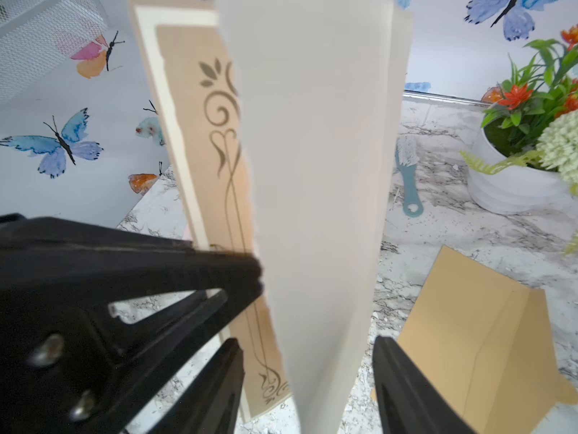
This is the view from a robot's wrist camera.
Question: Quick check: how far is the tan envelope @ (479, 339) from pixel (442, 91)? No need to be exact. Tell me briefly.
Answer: 453 mm or so.

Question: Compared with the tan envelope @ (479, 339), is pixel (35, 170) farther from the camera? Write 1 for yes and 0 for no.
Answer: 1

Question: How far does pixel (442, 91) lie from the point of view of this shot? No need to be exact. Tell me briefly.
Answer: 499 mm from the camera.

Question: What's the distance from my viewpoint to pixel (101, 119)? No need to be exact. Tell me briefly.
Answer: Roughly 542 mm.

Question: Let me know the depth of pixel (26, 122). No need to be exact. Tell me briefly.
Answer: 454 mm from the camera.

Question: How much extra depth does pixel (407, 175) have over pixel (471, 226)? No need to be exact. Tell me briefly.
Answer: Around 70 mm, I think.

